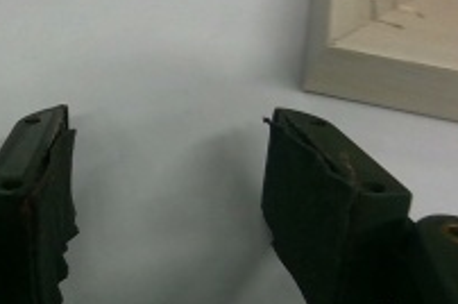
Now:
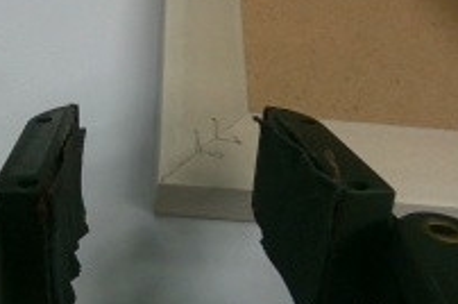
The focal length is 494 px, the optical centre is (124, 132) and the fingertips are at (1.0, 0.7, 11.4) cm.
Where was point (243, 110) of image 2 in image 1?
out of view
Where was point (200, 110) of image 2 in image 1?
out of view
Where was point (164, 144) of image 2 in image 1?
[336, 8]
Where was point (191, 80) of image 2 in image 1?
out of view
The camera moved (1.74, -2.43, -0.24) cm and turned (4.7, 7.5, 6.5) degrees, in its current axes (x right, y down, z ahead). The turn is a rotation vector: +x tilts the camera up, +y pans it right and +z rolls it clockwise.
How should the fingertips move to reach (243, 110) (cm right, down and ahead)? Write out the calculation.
Match in image 1: out of view, so can't triangulate
Depth by eye ≈ 13.1 cm
Right of the camera = (x − centre x) × depth ÷ focal length = (243 − 124) × 13.1 ÷ 494 = 3.2 cm
Down from the camera = (y − centre y) × depth ÷ focal length = (110 − 132) × 13.1 ÷ 494 = -0.6 cm
From the fingertips = (right, down, depth) − fingertips = (3.2, -0.6, 13.1) − (1.0, 0.7, 11.4) = (2.2, -1.3, 1.7) cm
Would closing now pinch that exact spot? no
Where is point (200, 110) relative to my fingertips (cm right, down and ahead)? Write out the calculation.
Match in image 1: out of view, so can't triangulate
Depth by eye ≈ 13.0 cm
Right of the camera = (x − centre x) × depth ÷ focal length = (200 − 124) × 13.0 ÷ 494 = 2.0 cm
Down from the camera = (y − centre y) × depth ÷ focal length = (110 − 132) × 13.0 ÷ 494 = -0.6 cm
From the fingertips = (right, down, depth) − fingertips = (2.0, -0.6, 13.0) − (1.0, 0.7, 11.4) = (1.0, -1.3, 1.6) cm
Would closing now pinch that exact spot? no
